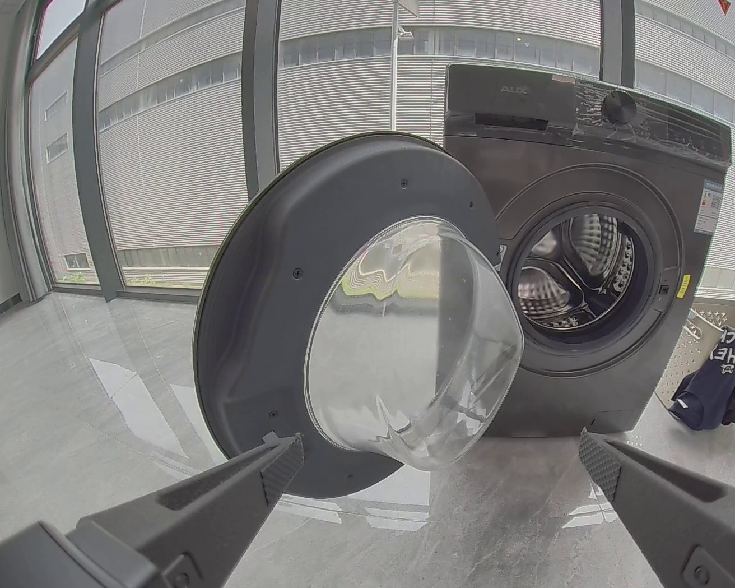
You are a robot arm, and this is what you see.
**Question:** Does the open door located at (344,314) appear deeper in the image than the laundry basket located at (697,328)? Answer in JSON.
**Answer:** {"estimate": false}

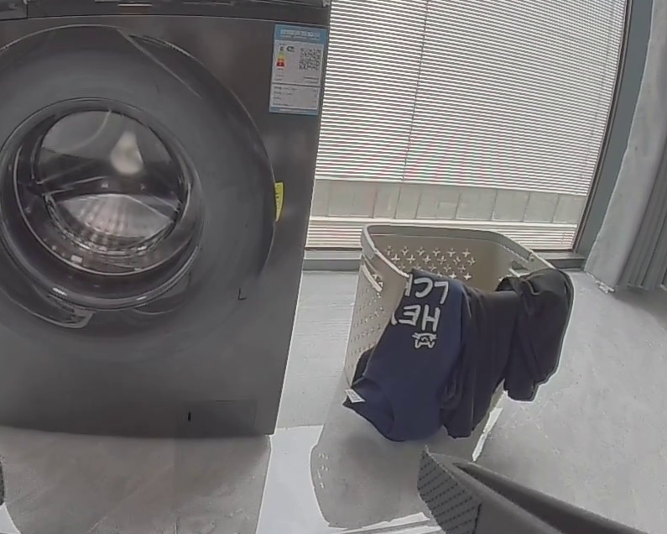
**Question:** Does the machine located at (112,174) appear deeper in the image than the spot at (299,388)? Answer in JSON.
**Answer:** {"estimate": false}

